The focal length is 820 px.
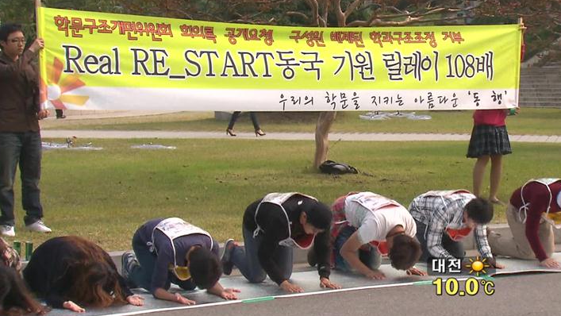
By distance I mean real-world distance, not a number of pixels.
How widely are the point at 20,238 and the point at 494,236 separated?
3.89m

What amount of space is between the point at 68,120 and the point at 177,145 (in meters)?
8.77

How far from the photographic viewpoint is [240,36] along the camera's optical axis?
7098mm

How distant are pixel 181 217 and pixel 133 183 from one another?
2.33 meters

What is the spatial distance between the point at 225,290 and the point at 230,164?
21.2ft

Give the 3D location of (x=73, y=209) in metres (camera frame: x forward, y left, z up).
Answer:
(8.02, 2.03, -0.50)

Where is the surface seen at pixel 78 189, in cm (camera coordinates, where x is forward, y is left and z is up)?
(934, 231, -36)

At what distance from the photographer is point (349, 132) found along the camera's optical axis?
1969cm

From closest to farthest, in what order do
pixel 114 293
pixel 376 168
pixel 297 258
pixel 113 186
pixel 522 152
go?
pixel 114 293 → pixel 297 258 → pixel 113 186 → pixel 376 168 → pixel 522 152

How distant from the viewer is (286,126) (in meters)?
21.8

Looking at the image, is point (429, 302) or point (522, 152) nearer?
point (429, 302)

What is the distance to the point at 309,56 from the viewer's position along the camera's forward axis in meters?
7.25

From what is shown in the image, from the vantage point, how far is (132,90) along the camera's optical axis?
675 cm

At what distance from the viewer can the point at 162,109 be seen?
6.92 metres

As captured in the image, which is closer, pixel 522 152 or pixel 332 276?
pixel 332 276

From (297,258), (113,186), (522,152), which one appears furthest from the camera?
(522,152)

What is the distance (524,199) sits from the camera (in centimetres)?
643

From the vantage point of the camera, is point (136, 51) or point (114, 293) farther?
point (136, 51)

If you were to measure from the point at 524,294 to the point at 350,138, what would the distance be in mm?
12021

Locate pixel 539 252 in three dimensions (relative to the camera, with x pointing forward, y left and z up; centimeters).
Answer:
(629, -199, -72)

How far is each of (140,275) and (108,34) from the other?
86.4 inches

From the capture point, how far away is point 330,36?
24.3 feet

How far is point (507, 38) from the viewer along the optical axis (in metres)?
7.83
